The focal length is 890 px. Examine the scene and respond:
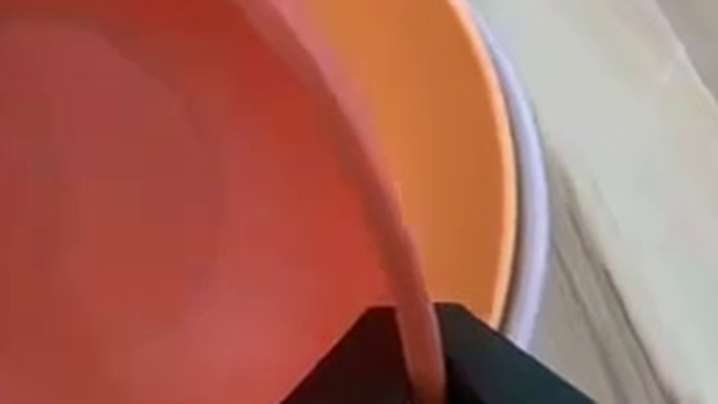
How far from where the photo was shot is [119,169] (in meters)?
0.127

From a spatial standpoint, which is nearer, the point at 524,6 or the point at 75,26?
the point at 75,26

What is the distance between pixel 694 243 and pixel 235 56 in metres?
0.203

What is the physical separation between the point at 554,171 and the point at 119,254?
0.617 ft

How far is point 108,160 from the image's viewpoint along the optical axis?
127 millimetres

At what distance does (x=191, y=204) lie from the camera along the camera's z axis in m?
0.126

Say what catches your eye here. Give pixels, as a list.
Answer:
- orange bowl (397, 56)

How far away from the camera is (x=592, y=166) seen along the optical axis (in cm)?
29.0

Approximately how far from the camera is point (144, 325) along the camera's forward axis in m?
0.134

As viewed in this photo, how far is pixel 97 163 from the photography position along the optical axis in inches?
5.02

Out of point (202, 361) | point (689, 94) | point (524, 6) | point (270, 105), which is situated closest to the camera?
point (270, 105)

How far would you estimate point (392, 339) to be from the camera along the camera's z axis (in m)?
0.093

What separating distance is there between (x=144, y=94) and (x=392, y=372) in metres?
0.058

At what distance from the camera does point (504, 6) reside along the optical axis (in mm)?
324

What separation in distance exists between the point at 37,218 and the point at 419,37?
0.394ft

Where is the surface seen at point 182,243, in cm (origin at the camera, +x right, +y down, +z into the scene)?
(-2.6, 0.6, 12.8)

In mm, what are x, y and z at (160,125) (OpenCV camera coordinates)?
(-28, -11, 123)

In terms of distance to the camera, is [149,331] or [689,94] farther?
[689,94]
